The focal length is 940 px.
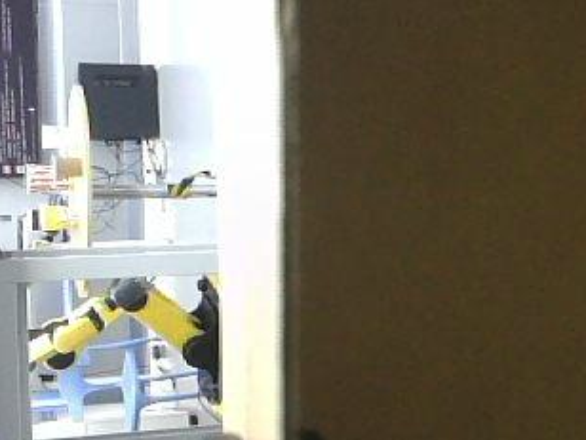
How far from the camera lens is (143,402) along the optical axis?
4.096 meters

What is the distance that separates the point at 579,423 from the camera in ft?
0.470

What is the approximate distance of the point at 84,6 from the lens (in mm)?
5593

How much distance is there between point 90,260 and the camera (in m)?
1.607

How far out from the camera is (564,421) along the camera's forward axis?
143 millimetres

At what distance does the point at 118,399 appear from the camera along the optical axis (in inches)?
166.63

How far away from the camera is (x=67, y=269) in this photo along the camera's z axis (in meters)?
1.587
